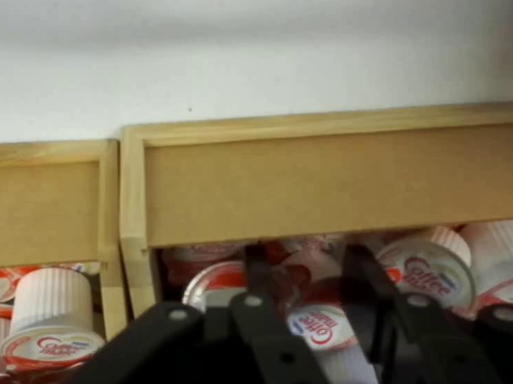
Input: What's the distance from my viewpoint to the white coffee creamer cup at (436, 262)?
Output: 17.4 cm
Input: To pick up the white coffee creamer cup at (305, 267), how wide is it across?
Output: 1.1 cm
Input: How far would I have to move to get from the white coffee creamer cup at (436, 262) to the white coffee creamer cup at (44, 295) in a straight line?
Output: 13.7 cm
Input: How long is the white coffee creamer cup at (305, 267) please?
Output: 1.6 cm
